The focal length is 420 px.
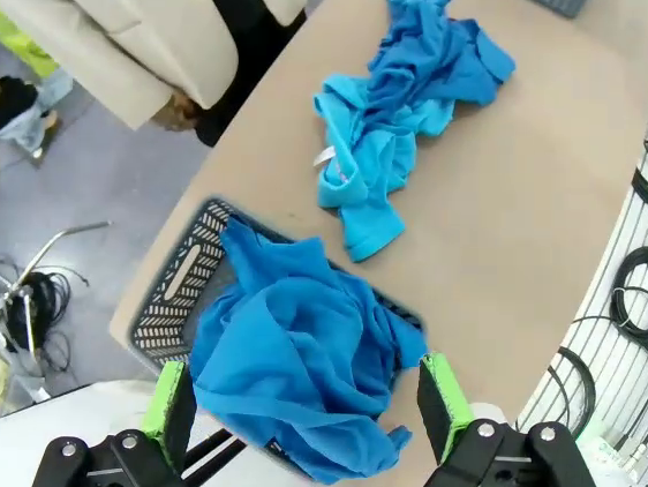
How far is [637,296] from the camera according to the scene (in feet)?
2.029

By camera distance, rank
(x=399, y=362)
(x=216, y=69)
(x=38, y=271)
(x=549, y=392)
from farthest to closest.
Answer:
(x=38, y=271) > (x=216, y=69) > (x=549, y=392) > (x=399, y=362)

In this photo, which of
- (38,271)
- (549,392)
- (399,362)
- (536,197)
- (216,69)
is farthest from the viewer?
(38,271)

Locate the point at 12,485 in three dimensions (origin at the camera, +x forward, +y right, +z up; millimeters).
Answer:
(645, -722, -552)

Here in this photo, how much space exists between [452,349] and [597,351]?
0.331m

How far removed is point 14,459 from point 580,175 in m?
1.386

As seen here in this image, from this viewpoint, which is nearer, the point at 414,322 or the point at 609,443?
the point at 414,322

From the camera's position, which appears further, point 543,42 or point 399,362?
point 543,42

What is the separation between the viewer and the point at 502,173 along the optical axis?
559 millimetres

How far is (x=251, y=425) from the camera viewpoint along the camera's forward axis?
37.0cm

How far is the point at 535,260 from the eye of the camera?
53.3 cm

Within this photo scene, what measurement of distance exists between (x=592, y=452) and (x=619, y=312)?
0.254 metres

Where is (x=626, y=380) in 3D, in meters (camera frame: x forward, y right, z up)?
(0.595, 0.554, -0.249)

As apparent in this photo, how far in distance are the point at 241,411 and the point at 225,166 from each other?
42.2cm

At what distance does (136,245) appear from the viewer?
1.595 m

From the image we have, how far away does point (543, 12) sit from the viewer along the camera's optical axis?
588mm

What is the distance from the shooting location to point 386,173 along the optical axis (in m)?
0.527

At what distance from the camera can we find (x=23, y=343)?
1598 millimetres

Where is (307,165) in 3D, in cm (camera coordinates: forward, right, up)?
(60.5, -2.5, 11.4)

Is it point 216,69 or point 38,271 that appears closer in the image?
point 216,69

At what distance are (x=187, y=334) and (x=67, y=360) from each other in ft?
4.706

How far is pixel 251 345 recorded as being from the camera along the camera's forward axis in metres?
0.305

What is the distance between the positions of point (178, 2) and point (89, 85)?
0.204 metres
